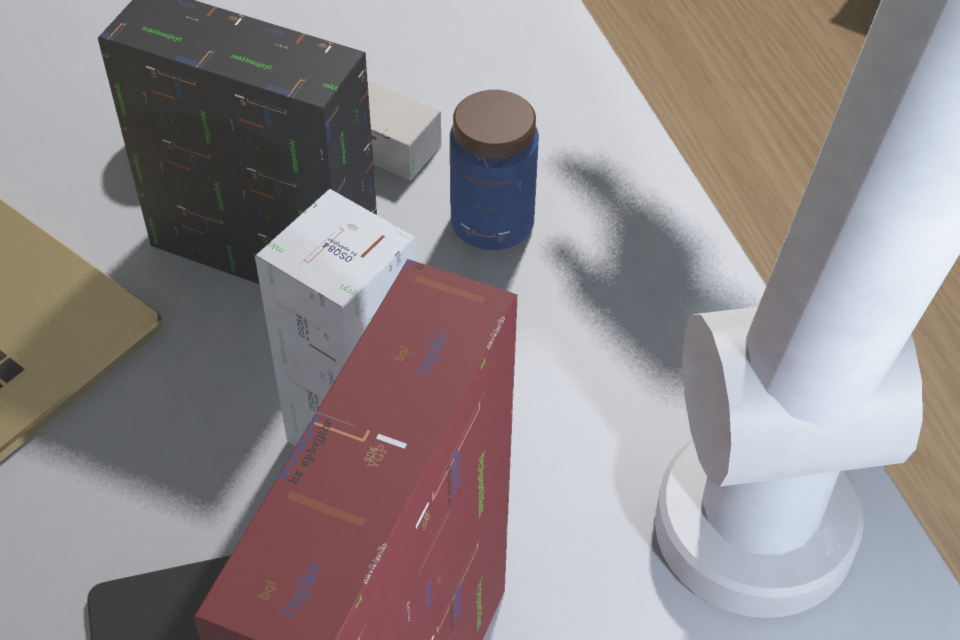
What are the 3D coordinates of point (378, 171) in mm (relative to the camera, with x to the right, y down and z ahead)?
(-82, -119, 1166)

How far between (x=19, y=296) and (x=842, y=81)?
4.893 ft

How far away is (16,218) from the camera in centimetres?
111.5

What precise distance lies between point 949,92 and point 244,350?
625 mm

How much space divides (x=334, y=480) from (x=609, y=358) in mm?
450

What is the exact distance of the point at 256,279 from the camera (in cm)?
108.6

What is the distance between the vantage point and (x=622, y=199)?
114.8 cm

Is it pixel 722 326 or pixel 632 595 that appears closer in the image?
pixel 722 326

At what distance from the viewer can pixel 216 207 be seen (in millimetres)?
1039

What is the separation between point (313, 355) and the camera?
889 millimetres

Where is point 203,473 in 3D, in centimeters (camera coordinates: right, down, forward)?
(-18.8, 10.4, 98.6)

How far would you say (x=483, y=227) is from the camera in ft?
3.57

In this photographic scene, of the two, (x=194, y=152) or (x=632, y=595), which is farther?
(x=194, y=152)

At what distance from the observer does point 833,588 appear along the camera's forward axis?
3.020 ft

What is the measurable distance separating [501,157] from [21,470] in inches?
15.60

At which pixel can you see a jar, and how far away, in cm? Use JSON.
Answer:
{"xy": [493, 169], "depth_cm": 103.8}

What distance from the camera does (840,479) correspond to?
94.5 cm

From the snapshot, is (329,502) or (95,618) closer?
(329,502)
